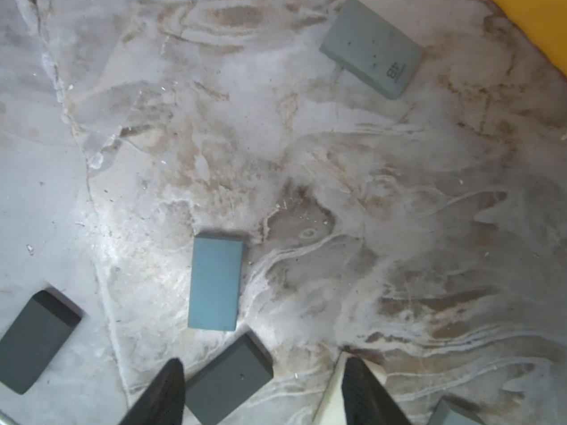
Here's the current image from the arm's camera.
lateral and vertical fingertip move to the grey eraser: 1.9 in to the right, 3.4 in up
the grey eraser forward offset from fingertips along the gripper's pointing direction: 3.8 in
